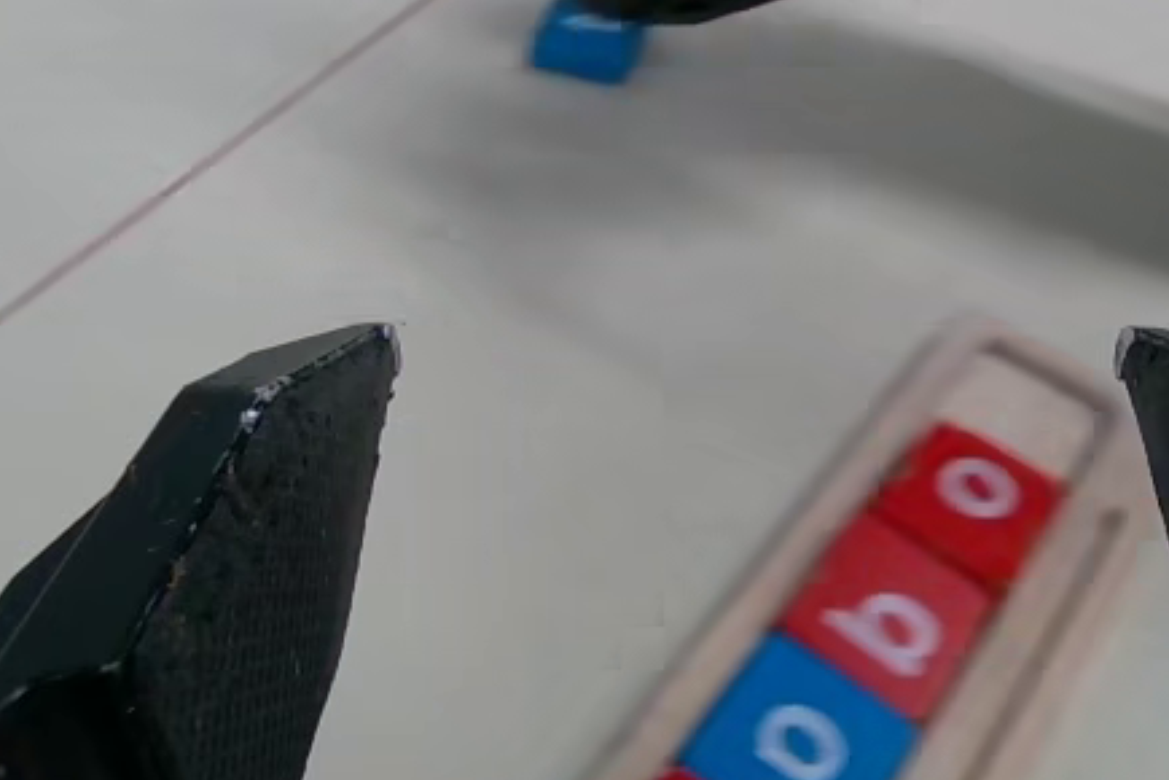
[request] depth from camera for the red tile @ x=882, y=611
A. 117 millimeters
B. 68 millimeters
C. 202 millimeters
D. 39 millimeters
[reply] C
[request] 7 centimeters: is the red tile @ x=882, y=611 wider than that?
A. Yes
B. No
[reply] B
